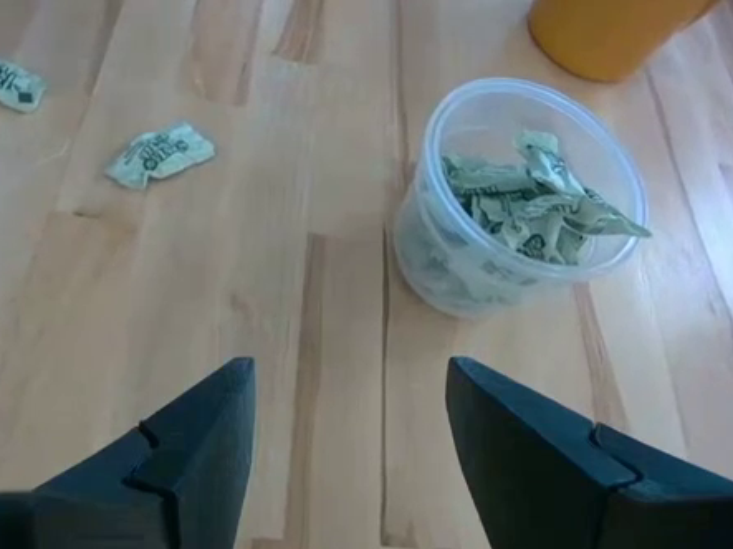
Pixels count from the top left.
Judged from the camera's view, is the sentence 'the translucent cup is not on the gripper's left' true or false? Answer in JSON. -> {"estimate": "true"}
Treating the picture as a map oriented with north at the top, which is further south: the pale green Stevia sachet at x=167, y=151 or the translucent cup? Answer in JSON. -> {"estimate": "the translucent cup"}
Suppose this photo were printed on window glass so it reads correctly from indoors. Seen from outdoors, is the translucent cup to the right or left of the pale green Stevia sachet at x=167, y=151? Answer in JSON. -> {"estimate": "left"}
Would turning the camera left reduce the error in centring the pale green Stevia sachet at x=167, y=151? Answer in JSON. -> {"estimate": "yes"}
